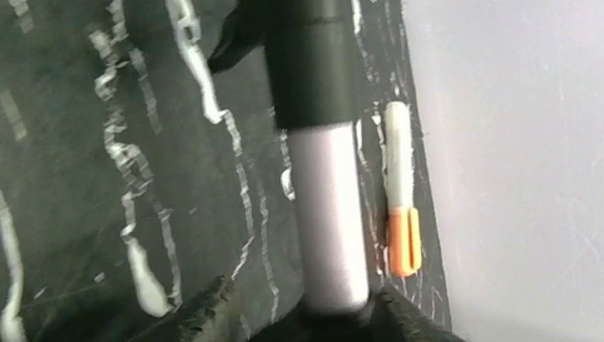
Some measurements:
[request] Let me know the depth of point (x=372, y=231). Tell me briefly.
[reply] The range from the camera to point (x=372, y=231) is 33.8 centimeters.
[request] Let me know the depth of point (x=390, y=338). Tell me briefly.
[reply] The range from the camera to point (x=390, y=338) is 11.8 centimeters.
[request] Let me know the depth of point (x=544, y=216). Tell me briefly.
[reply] The range from the camera to point (x=544, y=216) is 50.0 centimeters.
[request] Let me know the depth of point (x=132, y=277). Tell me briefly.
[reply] The range from the camera to point (x=132, y=277) is 15.5 centimeters.
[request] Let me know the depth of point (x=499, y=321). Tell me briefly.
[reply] The range from the camera to point (x=499, y=321) is 55.6 centimeters.
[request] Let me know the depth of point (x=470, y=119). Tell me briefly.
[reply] The range from the camera to point (x=470, y=119) is 50.1 centimeters.
